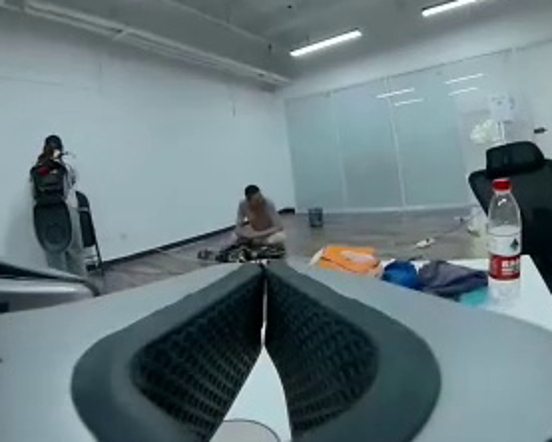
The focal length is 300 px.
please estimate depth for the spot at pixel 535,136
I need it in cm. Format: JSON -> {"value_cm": 374.7}
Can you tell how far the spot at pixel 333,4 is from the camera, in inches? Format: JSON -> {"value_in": 156.2}
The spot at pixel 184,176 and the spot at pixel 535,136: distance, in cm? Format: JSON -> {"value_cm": 538.8}
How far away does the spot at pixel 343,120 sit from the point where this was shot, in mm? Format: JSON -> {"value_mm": 5391}
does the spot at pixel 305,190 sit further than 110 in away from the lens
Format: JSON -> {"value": true}
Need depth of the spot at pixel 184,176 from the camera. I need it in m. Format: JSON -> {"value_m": 4.345}
